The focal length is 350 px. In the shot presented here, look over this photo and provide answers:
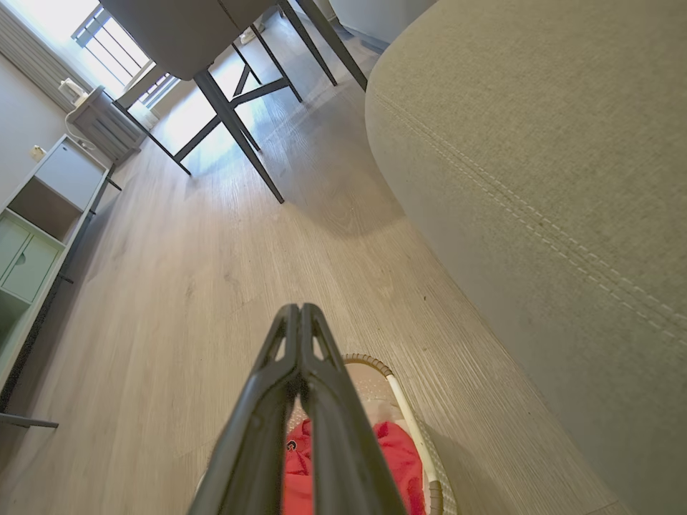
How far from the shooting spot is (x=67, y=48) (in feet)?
8.976

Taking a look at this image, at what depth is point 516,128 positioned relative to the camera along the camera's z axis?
10.29 inches

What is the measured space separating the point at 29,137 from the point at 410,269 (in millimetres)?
3140

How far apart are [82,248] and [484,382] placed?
99.55 inches

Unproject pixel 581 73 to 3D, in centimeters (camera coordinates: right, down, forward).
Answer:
(15.0, -11.7, 23.8)

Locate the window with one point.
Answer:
(103, 36)

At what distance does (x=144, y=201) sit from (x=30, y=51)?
7.056 ft

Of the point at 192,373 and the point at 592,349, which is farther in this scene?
the point at 192,373

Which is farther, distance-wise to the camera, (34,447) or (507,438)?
(34,447)

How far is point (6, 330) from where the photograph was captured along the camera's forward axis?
4.526 ft

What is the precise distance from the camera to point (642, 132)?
20.2 centimetres

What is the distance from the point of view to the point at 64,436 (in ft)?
3.217

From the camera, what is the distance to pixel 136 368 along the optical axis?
3.214 ft

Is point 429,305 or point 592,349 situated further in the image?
point 429,305

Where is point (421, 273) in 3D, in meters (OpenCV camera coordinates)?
(0.138, 0.029, 0.656)

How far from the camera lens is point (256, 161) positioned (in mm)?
1004

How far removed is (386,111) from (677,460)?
368 millimetres

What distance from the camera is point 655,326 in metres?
0.189
